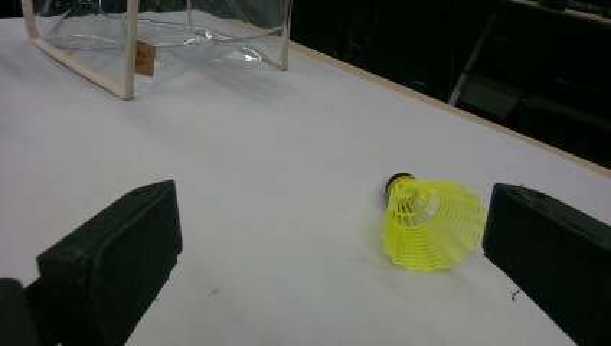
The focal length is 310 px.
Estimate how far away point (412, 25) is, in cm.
173.0
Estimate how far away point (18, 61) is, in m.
0.344
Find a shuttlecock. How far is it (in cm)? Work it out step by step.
Pixel: (430, 224)
Edge pixels: (428, 271), (438, 180)
Size in the image = sqrt((438 - 428)**2 + (271 - 180)**2) = 92 px
Real size ~ 6.2 cm
Distance from the camera = focal length * real size / size in the image = 310 * 6.2 / 92 = 20.9 cm
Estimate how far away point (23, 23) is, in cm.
42.9
